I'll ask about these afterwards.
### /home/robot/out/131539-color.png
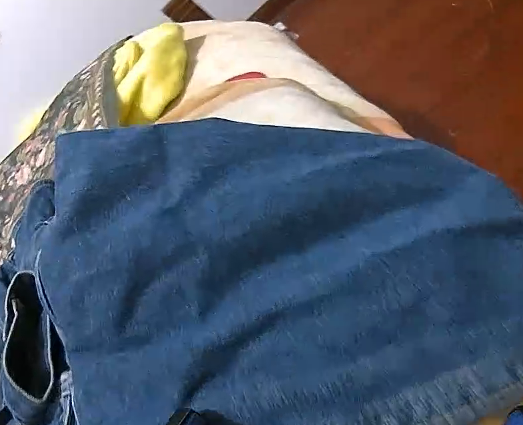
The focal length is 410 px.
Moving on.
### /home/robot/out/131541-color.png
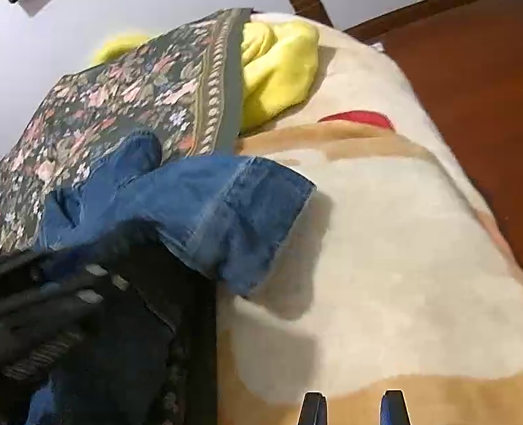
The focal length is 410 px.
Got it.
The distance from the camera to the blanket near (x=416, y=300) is 7.8 in.
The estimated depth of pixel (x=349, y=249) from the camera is 9.3 in.
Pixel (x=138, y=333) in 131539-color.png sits 5.9 in from the camera.
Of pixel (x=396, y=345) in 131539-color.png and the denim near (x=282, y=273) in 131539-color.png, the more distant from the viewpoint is the denim near (x=282, y=273) in 131539-color.png.
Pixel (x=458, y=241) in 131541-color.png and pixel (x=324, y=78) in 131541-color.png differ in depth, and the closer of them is pixel (x=458, y=241) in 131541-color.png.
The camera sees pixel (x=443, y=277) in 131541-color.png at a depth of 8.2 in.
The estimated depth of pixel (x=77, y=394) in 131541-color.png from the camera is 6.1 in.
